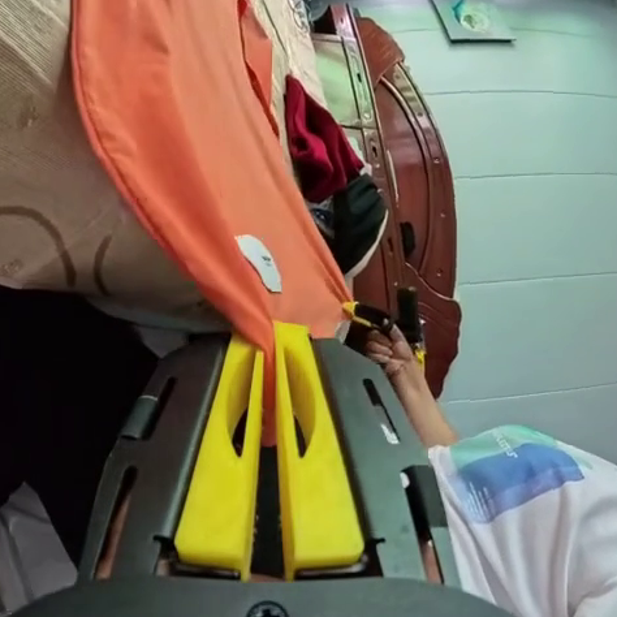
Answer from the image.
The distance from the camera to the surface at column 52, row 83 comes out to 0.17 m.
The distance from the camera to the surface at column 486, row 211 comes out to 2.01 m.
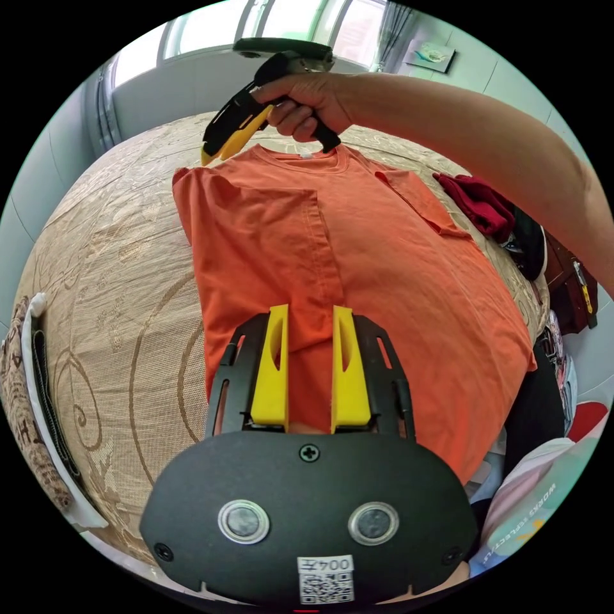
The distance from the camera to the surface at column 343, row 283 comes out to 0.22 m.
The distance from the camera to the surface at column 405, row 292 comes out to 0.23 m.
